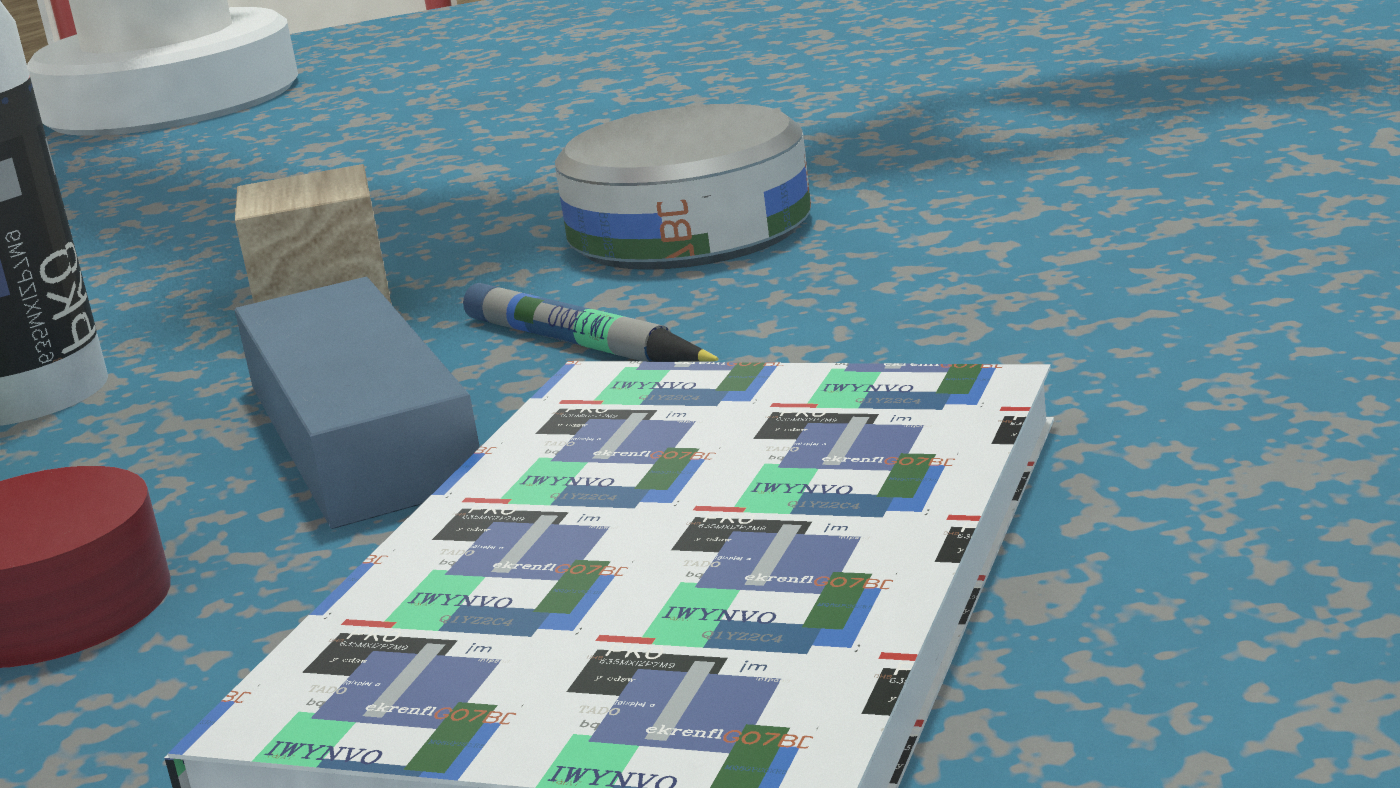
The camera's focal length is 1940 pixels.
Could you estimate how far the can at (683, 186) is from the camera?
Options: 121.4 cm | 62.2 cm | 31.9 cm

62.2 cm

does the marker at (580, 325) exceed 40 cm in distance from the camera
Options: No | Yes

Yes

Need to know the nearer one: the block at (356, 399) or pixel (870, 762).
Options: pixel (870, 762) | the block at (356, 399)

pixel (870, 762)

